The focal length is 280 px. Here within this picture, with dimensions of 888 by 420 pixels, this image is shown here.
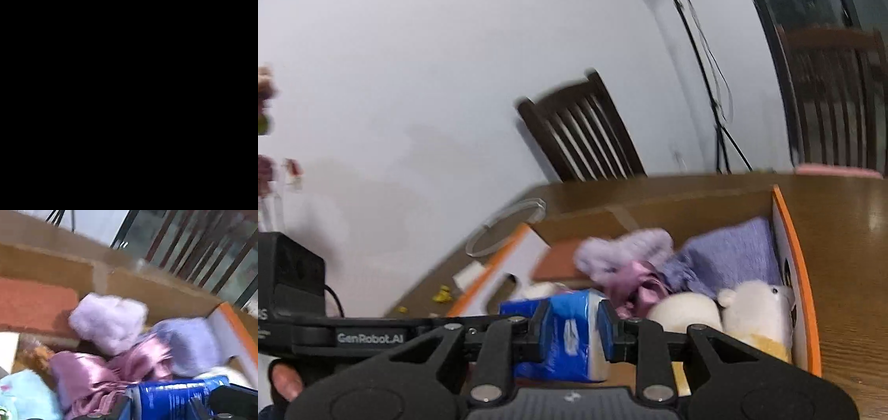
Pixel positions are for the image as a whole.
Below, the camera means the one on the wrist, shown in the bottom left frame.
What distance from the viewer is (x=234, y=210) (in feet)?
3.451

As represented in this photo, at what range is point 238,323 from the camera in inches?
13.98

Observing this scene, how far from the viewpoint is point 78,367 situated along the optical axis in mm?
206

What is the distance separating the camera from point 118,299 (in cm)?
30.4

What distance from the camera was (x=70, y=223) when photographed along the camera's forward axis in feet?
5.602

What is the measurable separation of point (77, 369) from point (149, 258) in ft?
3.338

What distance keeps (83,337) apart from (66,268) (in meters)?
0.084

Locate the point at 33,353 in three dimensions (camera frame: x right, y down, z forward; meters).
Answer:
(-0.087, 0.034, 0.242)

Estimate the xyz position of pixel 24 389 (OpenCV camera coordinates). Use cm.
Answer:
(-7.6, 5.2, 18.6)

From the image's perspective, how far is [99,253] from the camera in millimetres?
483

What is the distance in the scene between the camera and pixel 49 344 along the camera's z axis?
0.845ft

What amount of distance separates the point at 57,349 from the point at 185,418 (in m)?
0.152

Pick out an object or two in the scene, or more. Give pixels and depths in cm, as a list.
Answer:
- sponge [28,306]: 25.9 cm
- blue plush [10,407]: 16.8 cm

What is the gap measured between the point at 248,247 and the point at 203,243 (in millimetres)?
218

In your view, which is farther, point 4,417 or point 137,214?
point 137,214

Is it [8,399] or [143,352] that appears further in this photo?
[143,352]

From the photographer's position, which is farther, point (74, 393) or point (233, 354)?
point (233, 354)

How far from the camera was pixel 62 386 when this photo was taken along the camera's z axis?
0.660 feet
